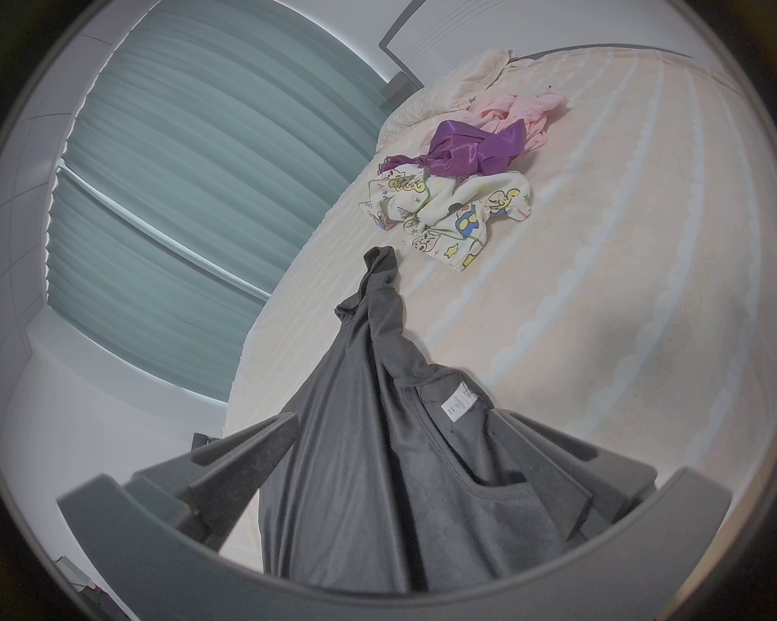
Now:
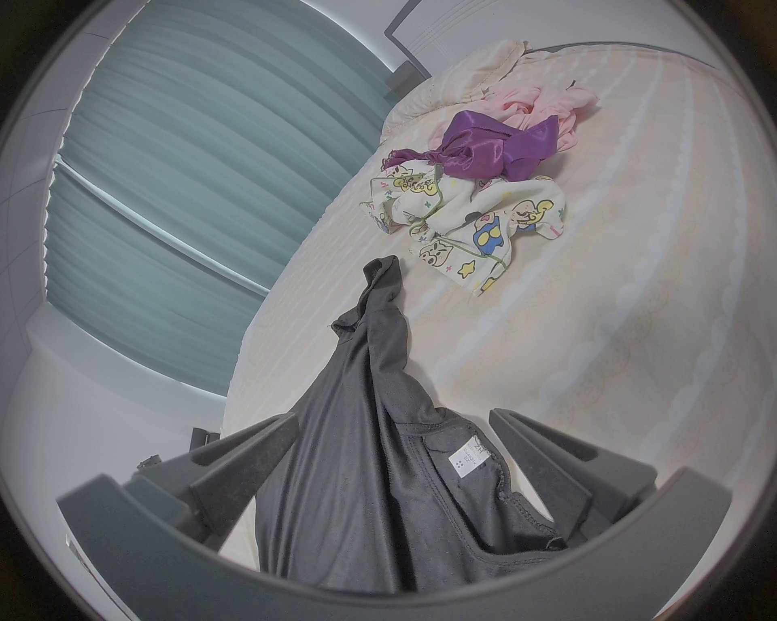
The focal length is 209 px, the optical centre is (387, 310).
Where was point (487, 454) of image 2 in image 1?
[475, 397]
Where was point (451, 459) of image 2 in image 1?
[443, 406]
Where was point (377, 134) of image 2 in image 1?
[373, 142]
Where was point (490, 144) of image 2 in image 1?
[466, 147]
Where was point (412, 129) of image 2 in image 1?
[406, 137]
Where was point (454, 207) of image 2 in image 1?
[439, 201]
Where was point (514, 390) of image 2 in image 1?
[493, 340]
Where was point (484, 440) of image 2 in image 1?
[471, 384]
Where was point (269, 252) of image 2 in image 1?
[270, 257]
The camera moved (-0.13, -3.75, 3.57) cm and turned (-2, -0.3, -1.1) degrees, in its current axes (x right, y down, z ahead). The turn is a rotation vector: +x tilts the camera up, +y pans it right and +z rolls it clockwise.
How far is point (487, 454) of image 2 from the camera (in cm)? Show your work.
In image 1: (475, 397)
Lens distortion: too large to triangulate
Estimated depth ≈ 12.6 cm
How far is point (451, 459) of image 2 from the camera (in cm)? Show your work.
In image 1: (443, 406)
Lens distortion: too large to triangulate
Estimated depth ≈ 14.2 cm
